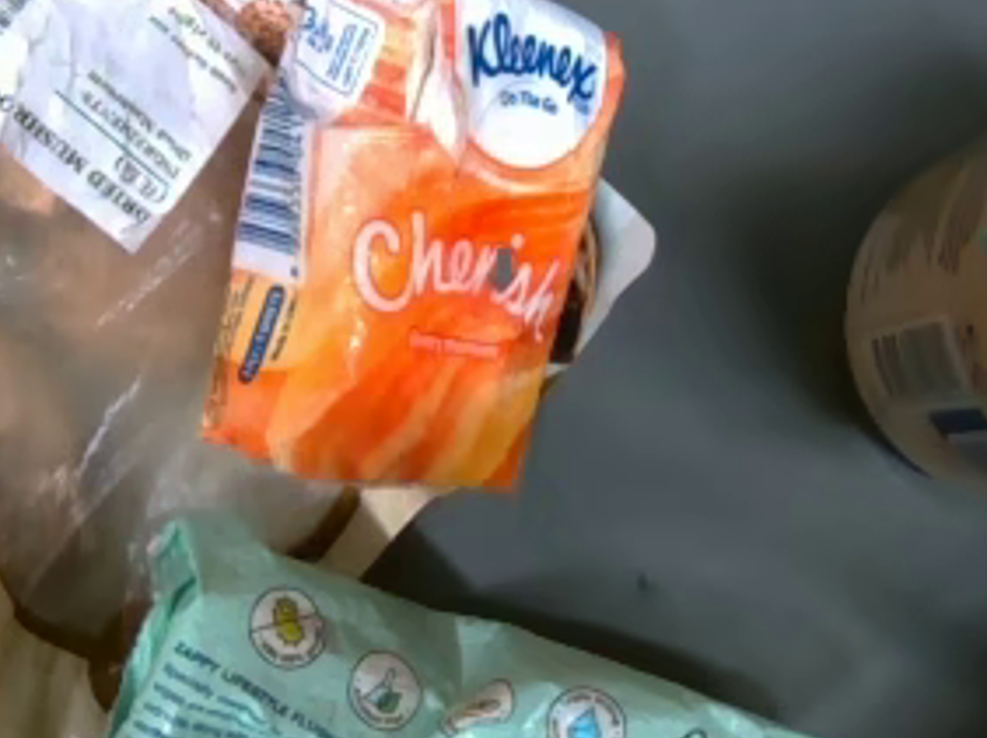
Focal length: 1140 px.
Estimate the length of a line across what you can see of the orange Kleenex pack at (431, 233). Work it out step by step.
Physical size ≈ 5.6 cm
Opposite edges: (244, 202), (590, 260)
Size in pixels = sqrt((590 - 244)^2 + (260 - 202)^2) = 351 px
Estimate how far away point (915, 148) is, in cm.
21.9
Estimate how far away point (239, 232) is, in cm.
16.3
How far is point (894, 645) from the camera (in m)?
0.21
